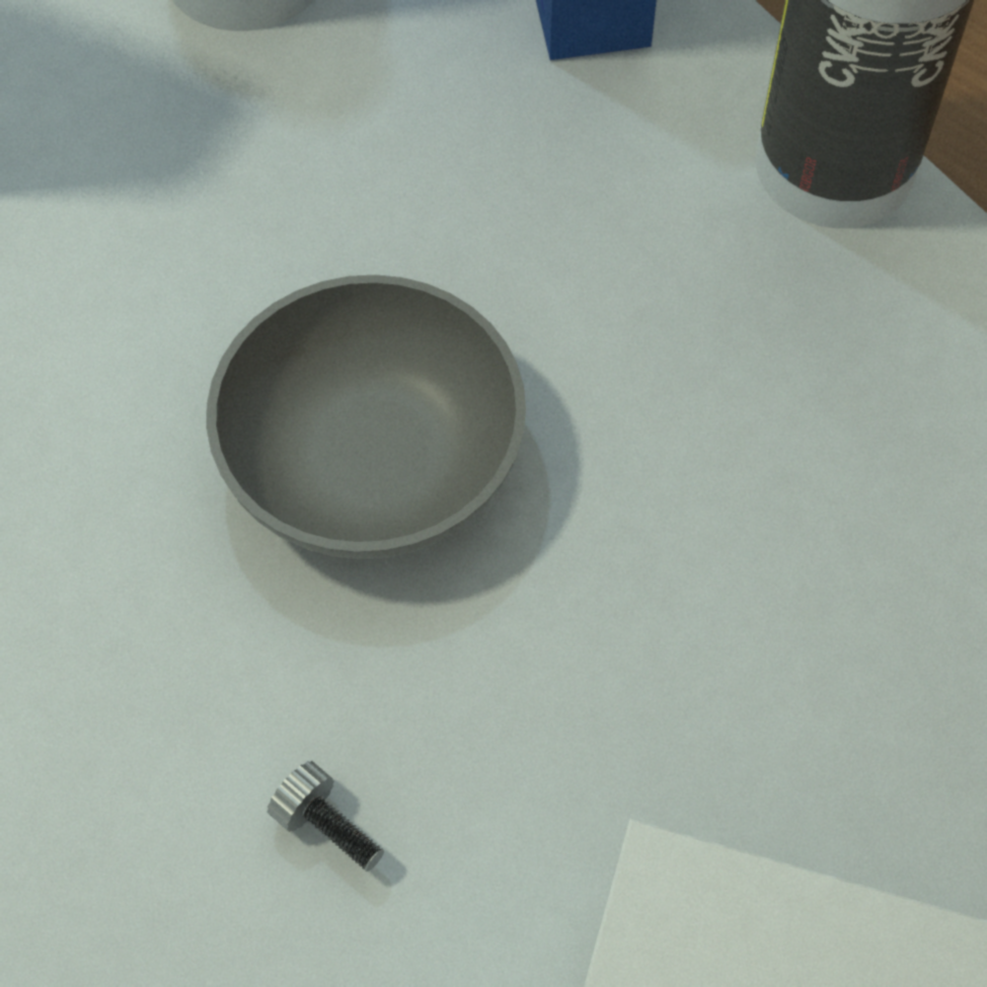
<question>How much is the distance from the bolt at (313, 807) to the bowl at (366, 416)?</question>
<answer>13.2 cm</answer>
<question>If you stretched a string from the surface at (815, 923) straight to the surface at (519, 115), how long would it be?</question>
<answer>30.8 cm</answer>
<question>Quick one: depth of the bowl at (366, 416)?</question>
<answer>58.0 cm</answer>
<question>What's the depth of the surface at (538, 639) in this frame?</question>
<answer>54.9 cm</answer>
